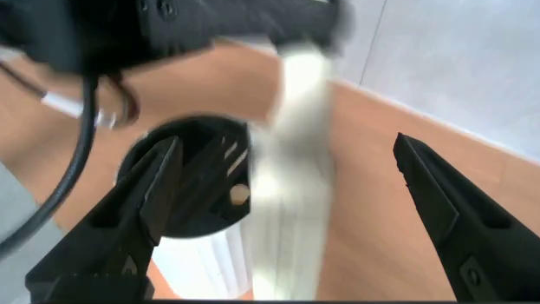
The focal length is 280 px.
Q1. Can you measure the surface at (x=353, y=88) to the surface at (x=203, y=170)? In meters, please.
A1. 0.484

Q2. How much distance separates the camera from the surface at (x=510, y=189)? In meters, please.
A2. 0.517

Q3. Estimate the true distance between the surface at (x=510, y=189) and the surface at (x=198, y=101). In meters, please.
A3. 0.665

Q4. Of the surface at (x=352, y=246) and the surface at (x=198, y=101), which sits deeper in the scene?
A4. surface at (x=198, y=101)

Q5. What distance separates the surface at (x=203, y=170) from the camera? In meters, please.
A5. 0.284

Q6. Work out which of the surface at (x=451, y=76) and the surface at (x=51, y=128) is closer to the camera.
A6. surface at (x=451, y=76)

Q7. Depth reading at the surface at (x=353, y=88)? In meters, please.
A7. 0.657

